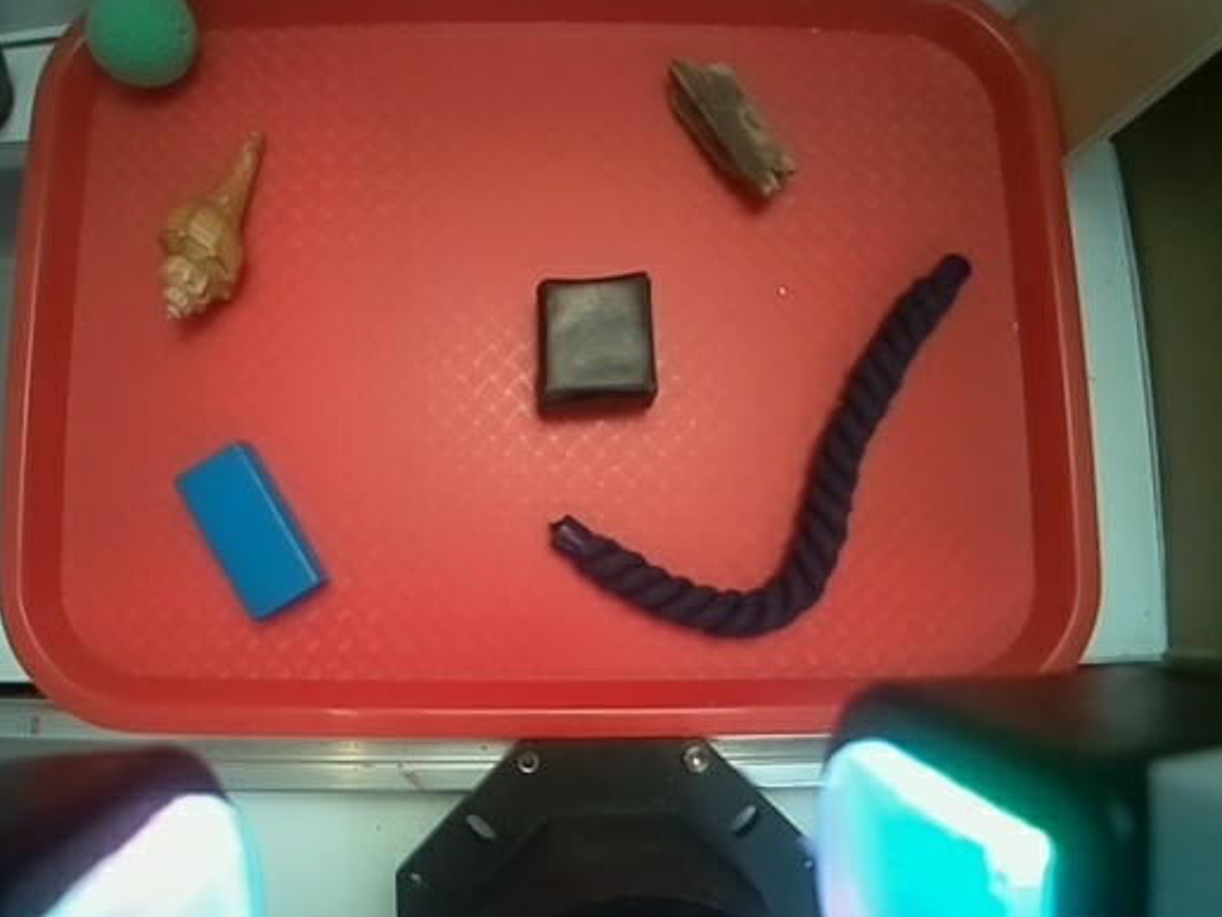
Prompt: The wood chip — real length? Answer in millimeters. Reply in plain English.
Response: Maybe 66 mm.

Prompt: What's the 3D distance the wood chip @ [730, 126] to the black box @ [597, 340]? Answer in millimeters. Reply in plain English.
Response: The distance is about 103 mm.

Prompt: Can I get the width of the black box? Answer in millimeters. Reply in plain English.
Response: Approximately 42 mm.

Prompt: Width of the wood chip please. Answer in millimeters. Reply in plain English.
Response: 25 mm or so.

